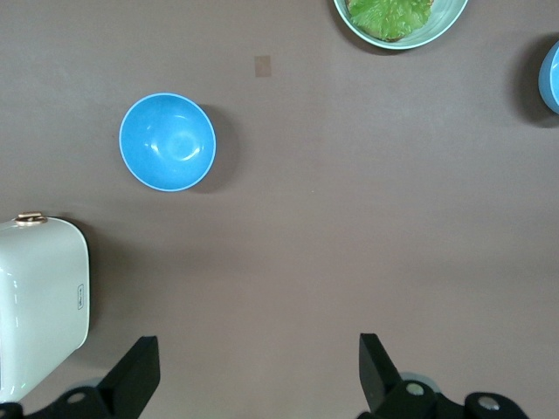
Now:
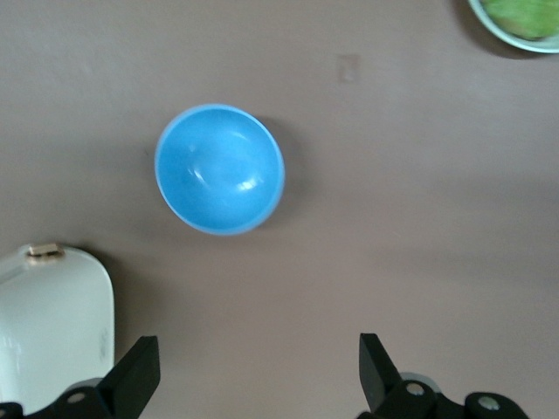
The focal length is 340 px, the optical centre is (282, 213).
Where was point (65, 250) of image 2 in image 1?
[48, 218]
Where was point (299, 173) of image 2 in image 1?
[232, 146]
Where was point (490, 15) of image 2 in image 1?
[354, 24]
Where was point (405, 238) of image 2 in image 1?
[318, 194]
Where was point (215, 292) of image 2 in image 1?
[172, 248]
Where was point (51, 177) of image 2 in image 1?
[36, 159]
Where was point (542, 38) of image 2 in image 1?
[394, 40]
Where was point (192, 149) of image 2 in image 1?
[147, 127]
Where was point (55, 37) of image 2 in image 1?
[39, 49]
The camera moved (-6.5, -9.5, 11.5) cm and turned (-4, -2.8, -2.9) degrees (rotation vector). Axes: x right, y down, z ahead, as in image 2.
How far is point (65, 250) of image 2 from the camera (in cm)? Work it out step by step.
In image 1: (48, 218)
Lens distortion: small
Corrected for the turn = (48, 218) rotated by (4, 2.8, 2.9) degrees = (72, 183)
Shift in y = 183 - 250 = -67 px
Pixels from centre = 183 - 213 = -30 px
Depth = (focal length × move down - pixels from centre × move ahead) / shift = (340 × (-9.5) - (-30) × 11.5) / (-67) = (-3230 - (-345)) / (-67) = -2885 / (-67) = 43.1 cm
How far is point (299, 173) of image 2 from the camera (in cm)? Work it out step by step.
In image 1: (232, 146)
Lens distortion: small
Corrected for the turn = (232, 146) rotated by (4, 2.8, 2.9) degrees = (252, 119)
Shift in y = 119 - 173 = -54 px
Pixels from centre = 119 - 213 = -94 px
Depth = (focal length × move down - pixels from centre × move ahead) / shift = (340 × (-9.5) - (-94) × 11.5) / (-54) = (-3230 - (-1081)) / (-54) = -2149 / (-54) = 39.8 cm
